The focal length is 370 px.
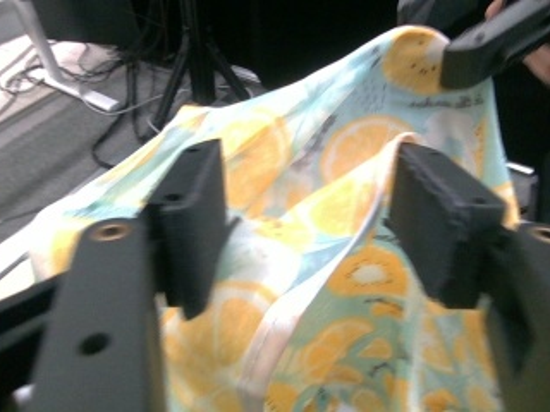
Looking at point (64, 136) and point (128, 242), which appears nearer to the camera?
point (128, 242)

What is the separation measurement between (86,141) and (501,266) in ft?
5.581

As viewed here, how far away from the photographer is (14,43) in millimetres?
1873

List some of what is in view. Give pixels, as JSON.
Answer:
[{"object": "fabric", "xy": [332, 232]}]

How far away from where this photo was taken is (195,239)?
0.280 ft

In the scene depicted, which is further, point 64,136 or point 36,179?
point 64,136

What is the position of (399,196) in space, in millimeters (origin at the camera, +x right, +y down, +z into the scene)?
(37, -3, 109)

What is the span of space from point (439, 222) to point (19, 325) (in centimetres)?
9.2

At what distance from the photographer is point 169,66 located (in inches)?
74.75

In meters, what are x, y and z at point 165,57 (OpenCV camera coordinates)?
(-0.538, -0.735, 1.851)

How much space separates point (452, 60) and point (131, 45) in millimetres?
1976

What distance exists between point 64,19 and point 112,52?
9.96 inches

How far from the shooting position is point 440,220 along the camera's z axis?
85 millimetres

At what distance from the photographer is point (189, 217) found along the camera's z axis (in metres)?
0.083

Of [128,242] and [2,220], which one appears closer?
[128,242]

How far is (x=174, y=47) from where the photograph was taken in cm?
179.6

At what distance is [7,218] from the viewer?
126.2cm

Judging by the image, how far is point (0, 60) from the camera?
179.9cm
